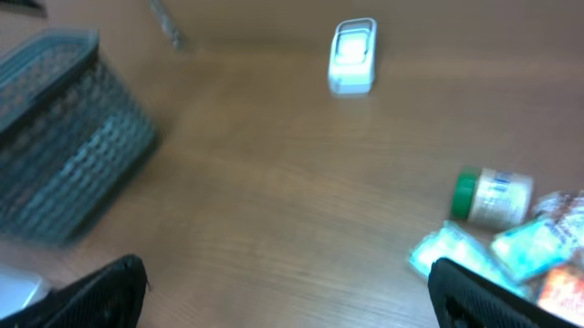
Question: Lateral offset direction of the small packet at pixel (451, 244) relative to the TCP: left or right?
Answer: Right.

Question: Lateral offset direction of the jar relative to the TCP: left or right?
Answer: Right.

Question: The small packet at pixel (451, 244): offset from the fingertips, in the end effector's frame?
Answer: 21.6 cm to the right / 19.4 cm down / 24.5 cm forward.

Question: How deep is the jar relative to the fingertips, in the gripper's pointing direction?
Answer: 26.0 cm.

